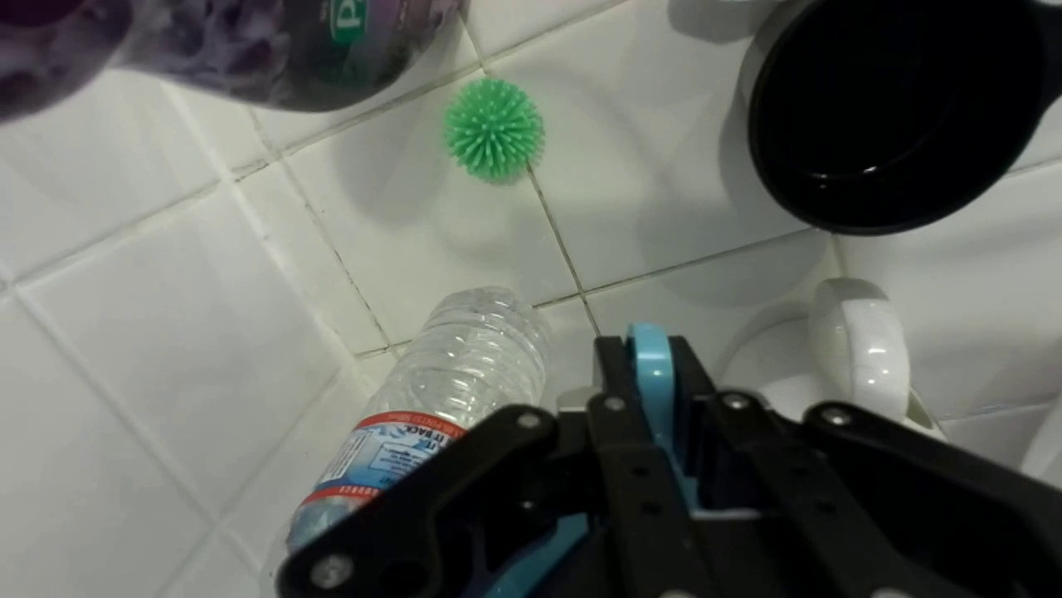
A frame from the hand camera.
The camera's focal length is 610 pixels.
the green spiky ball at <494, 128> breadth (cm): 3.9
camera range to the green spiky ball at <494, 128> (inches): 9.1
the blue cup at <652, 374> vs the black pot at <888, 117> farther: black pot
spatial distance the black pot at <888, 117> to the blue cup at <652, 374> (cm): 14.6
